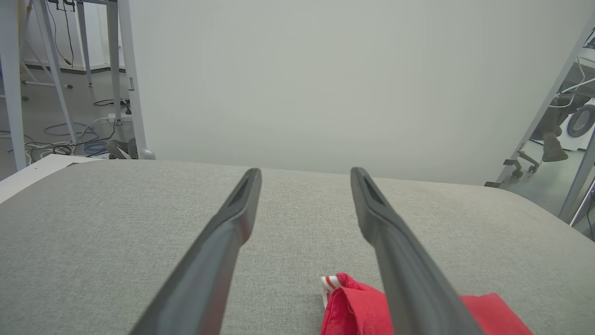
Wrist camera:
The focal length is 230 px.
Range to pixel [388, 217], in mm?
77 millimeters
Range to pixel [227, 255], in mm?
69 millimeters
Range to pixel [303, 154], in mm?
723 millimeters
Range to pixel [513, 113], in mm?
671 millimeters
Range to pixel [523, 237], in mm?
388 millimeters
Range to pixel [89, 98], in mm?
1769 millimeters
